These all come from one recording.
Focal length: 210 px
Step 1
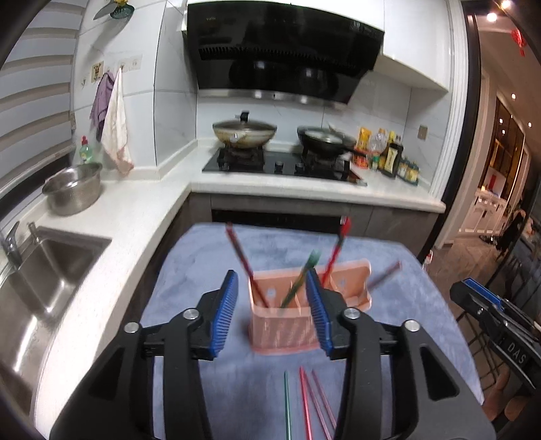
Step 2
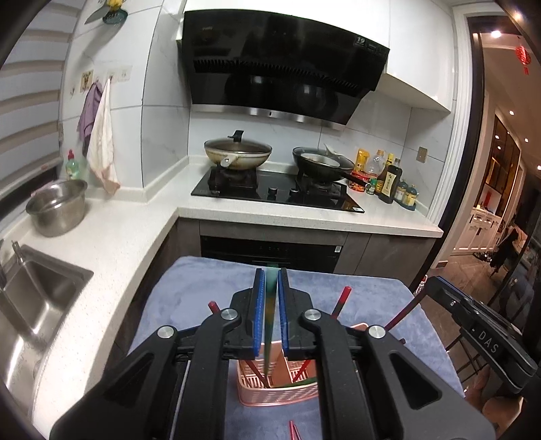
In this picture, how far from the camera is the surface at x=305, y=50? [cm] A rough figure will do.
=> I'd say 65 cm.
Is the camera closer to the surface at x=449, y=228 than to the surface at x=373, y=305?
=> no
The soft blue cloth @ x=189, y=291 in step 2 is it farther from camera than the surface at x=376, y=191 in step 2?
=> no
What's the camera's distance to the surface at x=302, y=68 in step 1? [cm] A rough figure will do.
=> 88 cm from the camera.
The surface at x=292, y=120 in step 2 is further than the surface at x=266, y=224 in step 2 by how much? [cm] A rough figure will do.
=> Estimated 33 cm.
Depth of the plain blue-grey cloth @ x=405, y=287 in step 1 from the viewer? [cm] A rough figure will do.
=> Approximately 43 cm.
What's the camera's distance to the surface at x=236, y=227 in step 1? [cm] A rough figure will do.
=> About 61 cm from the camera.
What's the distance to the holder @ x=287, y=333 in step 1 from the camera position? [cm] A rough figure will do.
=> Approximately 26 cm.
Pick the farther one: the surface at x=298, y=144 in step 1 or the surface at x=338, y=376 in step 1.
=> The surface at x=298, y=144 in step 1, by depth.
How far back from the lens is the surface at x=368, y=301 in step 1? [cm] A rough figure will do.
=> Maybe 28 cm.
